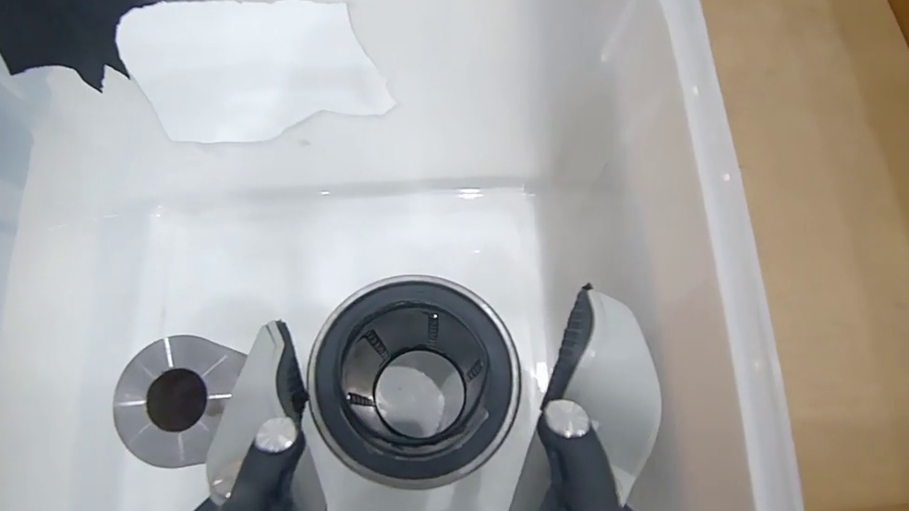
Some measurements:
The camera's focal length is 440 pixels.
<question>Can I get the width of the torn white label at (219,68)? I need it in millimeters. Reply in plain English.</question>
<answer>The torn white label at (219,68) has a width of 72 millimeters.</answer>
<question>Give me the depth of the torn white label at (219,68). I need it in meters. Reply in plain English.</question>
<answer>The camera sees the torn white label at (219,68) at a depth of 0.127 meters.</answer>
